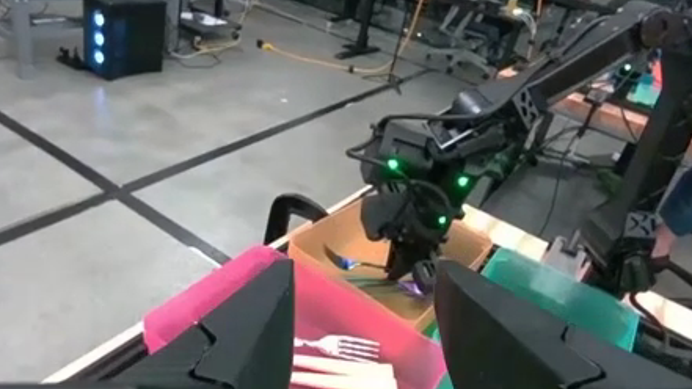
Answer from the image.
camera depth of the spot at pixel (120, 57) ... 3.2 meters
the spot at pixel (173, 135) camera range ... 2.7 meters
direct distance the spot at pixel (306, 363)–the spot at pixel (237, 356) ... 0.5 meters
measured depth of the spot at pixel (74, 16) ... 3.3 meters
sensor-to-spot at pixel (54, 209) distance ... 2.0 meters
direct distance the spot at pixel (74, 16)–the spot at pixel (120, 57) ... 0.5 meters
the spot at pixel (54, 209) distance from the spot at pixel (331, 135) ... 1.7 meters
